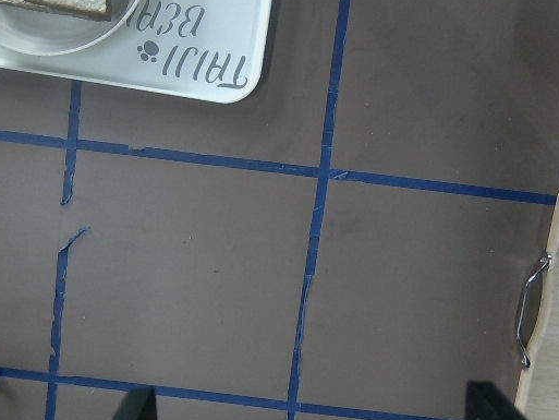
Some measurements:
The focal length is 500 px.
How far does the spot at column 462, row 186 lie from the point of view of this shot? 19.4 inches
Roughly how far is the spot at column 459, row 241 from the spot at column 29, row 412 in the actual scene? 18.5 inches
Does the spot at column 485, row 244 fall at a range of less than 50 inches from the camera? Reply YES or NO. YES
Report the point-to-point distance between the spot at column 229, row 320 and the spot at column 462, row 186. 10.4 inches
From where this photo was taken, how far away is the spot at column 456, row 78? 18.9 inches
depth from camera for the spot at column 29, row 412 20.3 inches
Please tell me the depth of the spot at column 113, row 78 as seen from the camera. 18.8 inches
